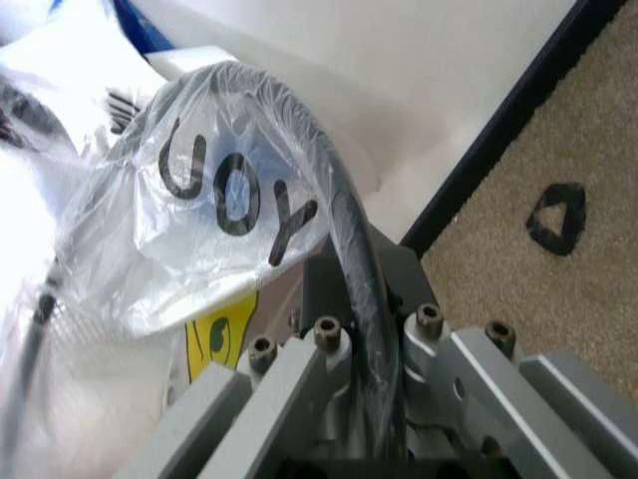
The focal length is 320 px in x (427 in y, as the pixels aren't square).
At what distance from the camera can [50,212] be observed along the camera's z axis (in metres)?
0.356

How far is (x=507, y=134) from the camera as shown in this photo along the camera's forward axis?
1.444ft

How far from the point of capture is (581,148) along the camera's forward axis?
37.8 centimetres

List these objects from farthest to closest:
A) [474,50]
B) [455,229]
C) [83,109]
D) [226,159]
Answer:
1. [455,229]
2. [474,50]
3. [83,109]
4. [226,159]

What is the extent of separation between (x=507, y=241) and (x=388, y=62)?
23.9 cm

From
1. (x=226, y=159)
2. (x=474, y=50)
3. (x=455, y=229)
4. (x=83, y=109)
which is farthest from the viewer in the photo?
(x=455, y=229)

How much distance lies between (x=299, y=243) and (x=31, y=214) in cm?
37.5

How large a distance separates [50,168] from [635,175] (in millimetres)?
620

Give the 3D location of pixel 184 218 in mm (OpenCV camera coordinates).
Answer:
(-56, -8, 140)

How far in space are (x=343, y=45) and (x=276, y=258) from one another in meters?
0.280

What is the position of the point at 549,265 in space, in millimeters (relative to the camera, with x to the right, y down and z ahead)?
(280, 21, 382)

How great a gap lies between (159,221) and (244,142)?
0.159 feet

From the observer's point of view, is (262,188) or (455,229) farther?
(455,229)

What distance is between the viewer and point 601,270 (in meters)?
0.340

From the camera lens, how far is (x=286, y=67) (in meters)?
0.356

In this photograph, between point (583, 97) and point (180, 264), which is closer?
point (180, 264)

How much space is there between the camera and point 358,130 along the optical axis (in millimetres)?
409

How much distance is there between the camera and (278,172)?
0.129 metres

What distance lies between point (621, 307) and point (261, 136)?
390 millimetres

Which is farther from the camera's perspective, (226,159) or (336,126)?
(336,126)

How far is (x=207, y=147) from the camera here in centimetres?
13.2

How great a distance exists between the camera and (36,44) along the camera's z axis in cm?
27.3

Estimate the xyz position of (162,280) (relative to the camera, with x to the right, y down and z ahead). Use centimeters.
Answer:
(-6.9, 1.3, 14.8)
